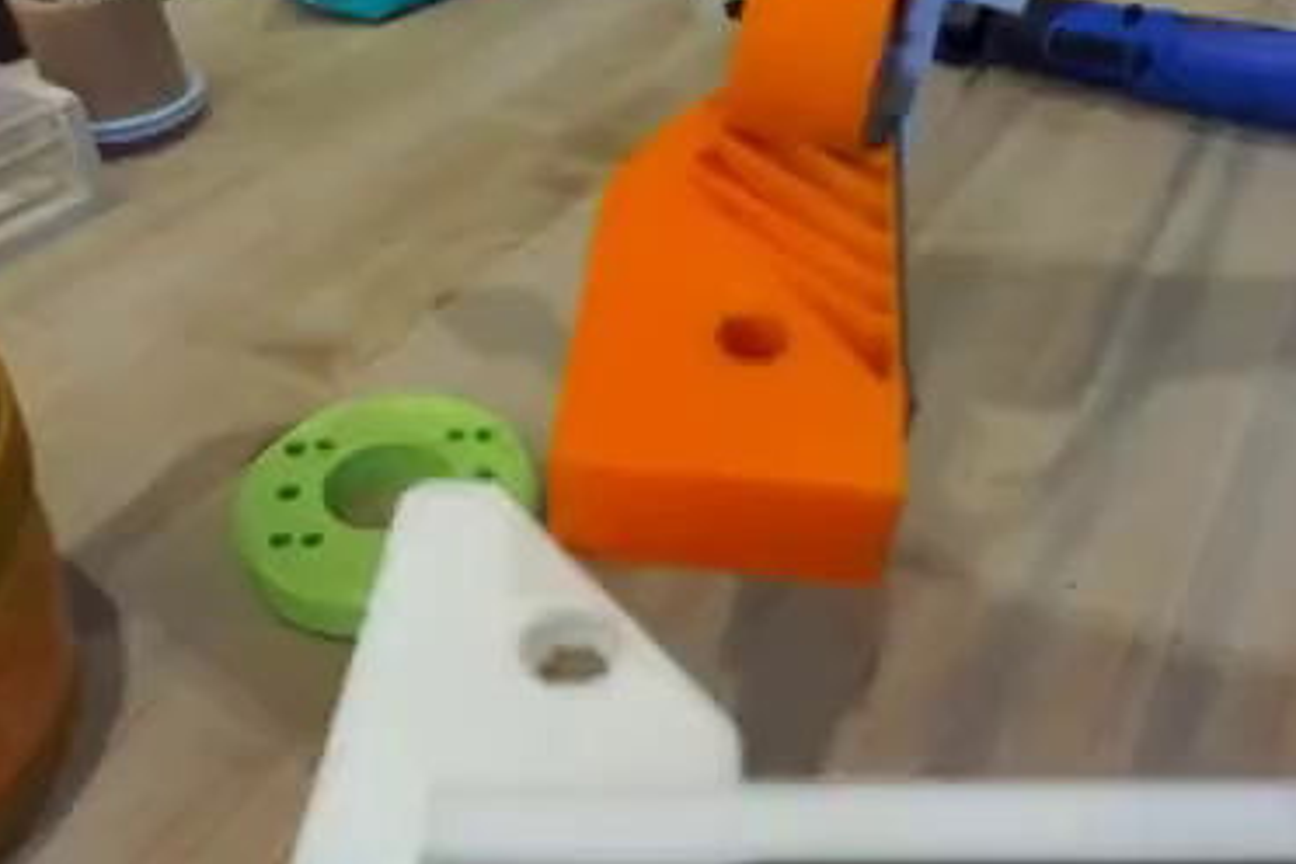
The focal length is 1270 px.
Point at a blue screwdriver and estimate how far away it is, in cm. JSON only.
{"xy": [1242, 74], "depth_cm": 59.7}
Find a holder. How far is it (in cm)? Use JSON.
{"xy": [102, 43], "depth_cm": 54.2}
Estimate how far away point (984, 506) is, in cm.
40.6
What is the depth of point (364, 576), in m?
0.350
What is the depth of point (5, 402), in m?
0.282
